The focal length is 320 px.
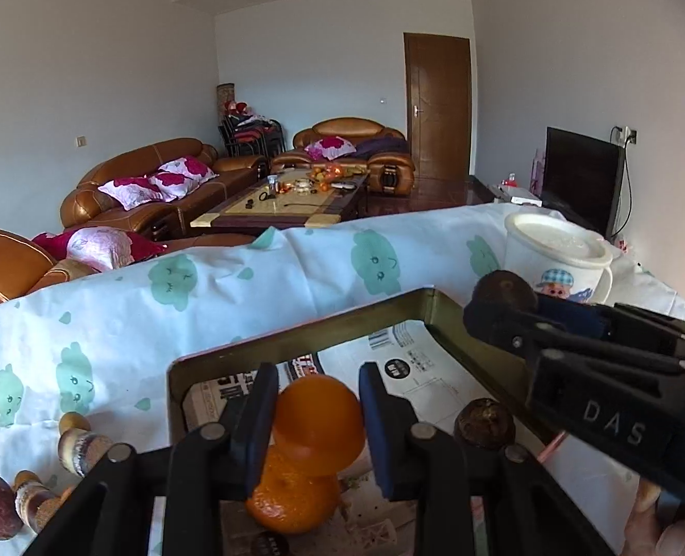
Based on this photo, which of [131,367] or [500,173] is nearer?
[131,367]

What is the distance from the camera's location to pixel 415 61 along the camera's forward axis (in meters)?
3.381

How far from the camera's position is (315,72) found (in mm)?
3559

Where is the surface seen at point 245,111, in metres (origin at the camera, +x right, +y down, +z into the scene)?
(-1.264, -2.283, 3.704)

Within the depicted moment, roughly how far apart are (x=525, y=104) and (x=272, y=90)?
124.89 inches

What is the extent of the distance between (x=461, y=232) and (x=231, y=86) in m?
4.609

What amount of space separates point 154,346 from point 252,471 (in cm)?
19.6

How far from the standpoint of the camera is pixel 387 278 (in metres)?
0.283

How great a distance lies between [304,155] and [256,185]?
1.278 m

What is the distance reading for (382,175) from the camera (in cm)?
313.0

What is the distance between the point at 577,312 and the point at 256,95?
15.185 feet

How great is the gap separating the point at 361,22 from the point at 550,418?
462.5cm

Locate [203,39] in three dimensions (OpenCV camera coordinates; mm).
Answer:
(-1787, -3291, 3075)

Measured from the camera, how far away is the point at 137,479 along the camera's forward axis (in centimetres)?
5.3

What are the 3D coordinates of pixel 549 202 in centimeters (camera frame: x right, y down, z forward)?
(134.7, -49.7, 168.8)

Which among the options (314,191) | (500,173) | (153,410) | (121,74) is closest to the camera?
(153,410)

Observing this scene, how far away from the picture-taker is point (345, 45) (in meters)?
3.353

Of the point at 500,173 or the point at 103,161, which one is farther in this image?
the point at 500,173

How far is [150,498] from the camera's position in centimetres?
5.5

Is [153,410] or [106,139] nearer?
[153,410]

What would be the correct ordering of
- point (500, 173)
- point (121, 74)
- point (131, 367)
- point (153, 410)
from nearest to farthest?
1. point (153, 410)
2. point (131, 367)
3. point (121, 74)
4. point (500, 173)

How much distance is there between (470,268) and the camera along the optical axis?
0.296m

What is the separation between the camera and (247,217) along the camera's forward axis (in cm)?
151.4
